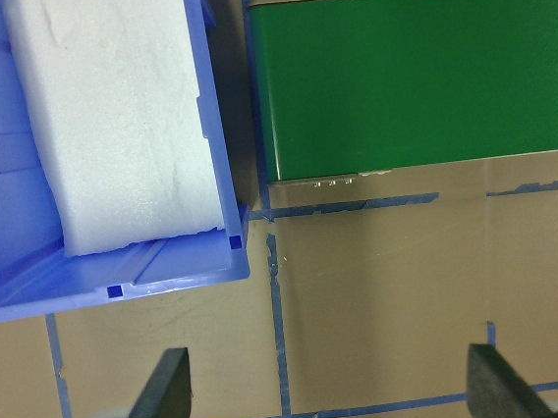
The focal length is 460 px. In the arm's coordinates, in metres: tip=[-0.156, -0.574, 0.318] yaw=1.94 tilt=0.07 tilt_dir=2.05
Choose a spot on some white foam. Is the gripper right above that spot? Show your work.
White foam: at (100, 39)
Going straight down, the gripper lands at: (282, 216)
Offset right in the image ≈ -0.163 m
Offset up in the image ≈ 0.175 m
Image right, in the arm's axes = (cos(yaw), sin(yaw)) = (cos(1.94), sin(1.94)) = (-0.361, 0.933)
Image up, in the arm's axes = (-sin(yaw), cos(yaw)) = (-0.933, -0.361)
Move = offset right × image right + offset up × image up = -0.163 × (-0.361, 0.933) + 0.175 × (-0.933, -0.361) = (-0.104, -0.215) m
New position = tip + move = (-0.156, -0.574) + (-0.104, -0.215) = (-0.260, -0.789) m
Distance to move = √((-0.104)² + (-0.215)²) = 0.239 m
Lined up (within 0.02 m)? 0.239 ≥ 0.02, so no
